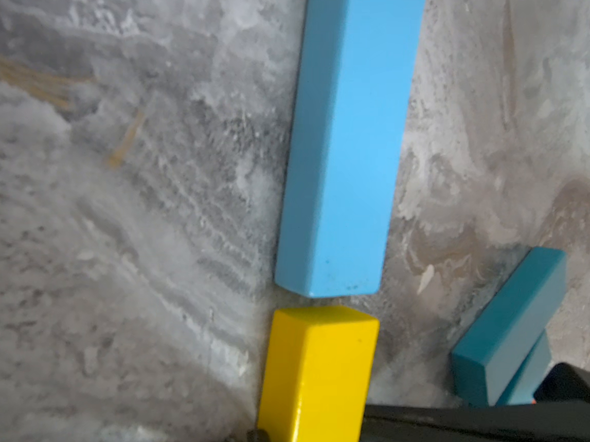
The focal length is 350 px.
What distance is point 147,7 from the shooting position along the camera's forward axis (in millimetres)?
67

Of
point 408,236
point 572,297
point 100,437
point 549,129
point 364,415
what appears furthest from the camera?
point 572,297

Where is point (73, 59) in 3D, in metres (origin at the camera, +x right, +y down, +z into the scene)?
(-0.040, -0.027, 0.059)

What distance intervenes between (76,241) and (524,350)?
0.21 m

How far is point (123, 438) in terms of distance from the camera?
0.231 ft

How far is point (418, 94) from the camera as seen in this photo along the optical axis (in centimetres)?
12.8

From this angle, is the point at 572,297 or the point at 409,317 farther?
the point at 572,297

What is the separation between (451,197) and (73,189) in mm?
137

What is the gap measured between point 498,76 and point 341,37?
110 millimetres

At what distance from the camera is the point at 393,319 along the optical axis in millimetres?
135

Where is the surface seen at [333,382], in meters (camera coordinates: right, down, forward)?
(0.009, 0.040, 0.089)

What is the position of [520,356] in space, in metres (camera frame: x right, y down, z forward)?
(0.109, 0.063, 0.182)

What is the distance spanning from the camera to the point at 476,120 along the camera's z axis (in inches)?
6.10

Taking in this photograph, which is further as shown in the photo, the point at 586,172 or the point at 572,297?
the point at 572,297

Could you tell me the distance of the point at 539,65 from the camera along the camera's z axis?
18.5 cm

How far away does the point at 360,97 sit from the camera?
8.6 cm

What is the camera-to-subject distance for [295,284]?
0.285ft

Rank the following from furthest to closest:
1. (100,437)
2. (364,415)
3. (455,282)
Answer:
1. (455,282)
2. (364,415)
3. (100,437)

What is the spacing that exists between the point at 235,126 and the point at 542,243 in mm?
212

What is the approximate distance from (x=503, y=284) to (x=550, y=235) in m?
0.06

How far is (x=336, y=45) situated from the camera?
81 millimetres

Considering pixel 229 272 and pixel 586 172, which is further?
pixel 586 172

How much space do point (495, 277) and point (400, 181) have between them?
0.321 feet
